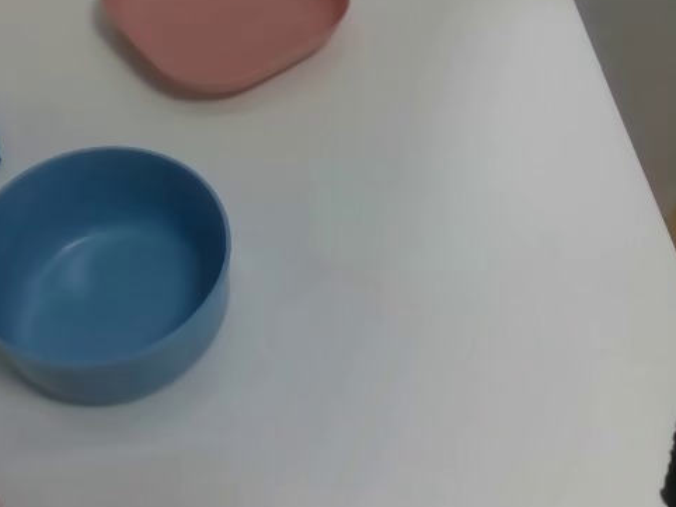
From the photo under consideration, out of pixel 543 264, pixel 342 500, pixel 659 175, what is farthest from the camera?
pixel 659 175

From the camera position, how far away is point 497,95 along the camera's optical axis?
0.50 meters

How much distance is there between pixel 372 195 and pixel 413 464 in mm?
147

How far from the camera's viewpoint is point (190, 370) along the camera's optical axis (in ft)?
1.26

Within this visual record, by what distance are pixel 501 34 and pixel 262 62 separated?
0.497 feet

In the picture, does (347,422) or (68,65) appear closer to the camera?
(347,422)

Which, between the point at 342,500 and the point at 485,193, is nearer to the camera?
the point at 342,500

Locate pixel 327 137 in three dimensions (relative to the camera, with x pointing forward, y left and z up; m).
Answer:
(0.474, 0.006, 0.065)

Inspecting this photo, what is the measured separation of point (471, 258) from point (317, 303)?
0.08m

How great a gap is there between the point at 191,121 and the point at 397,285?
15.4 cm

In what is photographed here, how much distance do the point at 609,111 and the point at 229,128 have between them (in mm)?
220

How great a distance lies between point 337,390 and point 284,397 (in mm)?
24

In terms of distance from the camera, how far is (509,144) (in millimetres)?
481

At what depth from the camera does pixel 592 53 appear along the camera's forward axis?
20.87 inches

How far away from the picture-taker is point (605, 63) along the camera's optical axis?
0.97 m

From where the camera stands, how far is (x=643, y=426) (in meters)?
0.39

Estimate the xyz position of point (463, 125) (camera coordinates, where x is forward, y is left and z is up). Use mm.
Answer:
(487, -71, 73)

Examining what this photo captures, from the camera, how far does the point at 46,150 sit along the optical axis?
458 mm

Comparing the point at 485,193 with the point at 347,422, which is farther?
the point at 485,193

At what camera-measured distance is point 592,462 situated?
37.5 cm

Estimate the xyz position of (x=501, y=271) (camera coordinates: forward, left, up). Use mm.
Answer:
(429, -81, -9)

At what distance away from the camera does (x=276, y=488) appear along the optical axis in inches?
14.08

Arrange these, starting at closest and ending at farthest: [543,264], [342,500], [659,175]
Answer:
[342,500] < [543,264] < [659,175]
